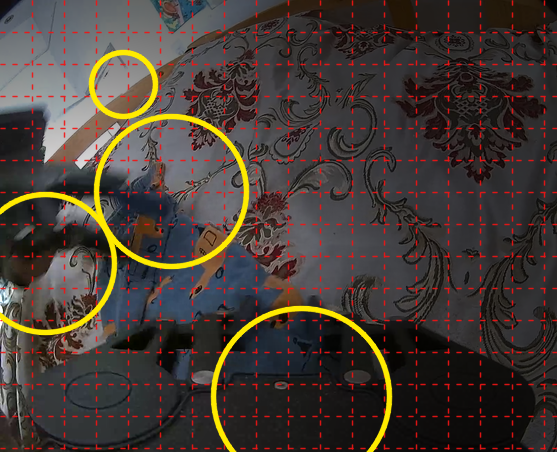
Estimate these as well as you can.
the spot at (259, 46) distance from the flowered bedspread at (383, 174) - 339 millimeters
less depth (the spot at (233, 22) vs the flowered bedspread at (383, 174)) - The flowered bedspread at (383, 174)
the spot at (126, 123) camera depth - 425 millimeters
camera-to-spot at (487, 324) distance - 106 millimeters
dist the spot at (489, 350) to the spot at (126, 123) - 617 millimeters
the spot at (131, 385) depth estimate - 46 millimeters
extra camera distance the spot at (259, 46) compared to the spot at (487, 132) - 202 millimeters
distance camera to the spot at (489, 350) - 96 millimeters
